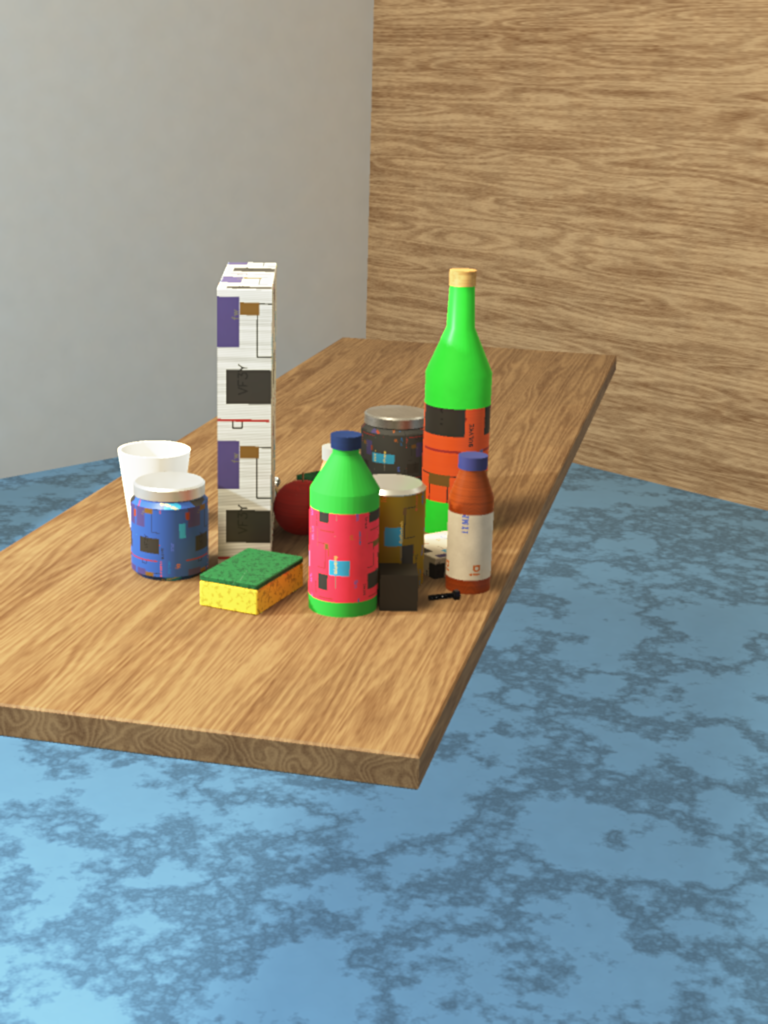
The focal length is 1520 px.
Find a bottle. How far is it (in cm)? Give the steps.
Pixel: (344, 532)
Edge pixels: (342, 617), (346, 431)
Span in the image = sqrt((346 - 342)**2 + (617 - 431)**2) = 186 px
Actual span ~ 18.1 cm
Distance from the camera = focal length * actual span / span in the image = 1520 * 18.1 / 186 = 147.9 cm
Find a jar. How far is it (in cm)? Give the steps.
Pixel: (169, 526)
Edge pixels: (168, 472), (170, 580)
Span in the image = sqrt((170 - 168)**2 + (580 - 472)**2) = 108 px
Actual span ~ 11.4 cm
Distance from the camera = focal length * actual span / span in the image = 1520 * 11.4 / 108 = 160.4 cm
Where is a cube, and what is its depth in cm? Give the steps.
Pixel: (398, 587)
Edge pixels: (398, 563), (398, 610)
Span in the image = 610 - 563 = 47 px
Actual span ~ 4.7 cm
Distance from the camera = focal length * actual span / span in the image = 1520 * 4.7 / 47 = 152.0 cm
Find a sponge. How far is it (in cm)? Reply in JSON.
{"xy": [251, 581], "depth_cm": 147.7}
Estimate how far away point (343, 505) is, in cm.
144.8
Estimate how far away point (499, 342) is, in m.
5.75
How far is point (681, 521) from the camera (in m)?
4.89
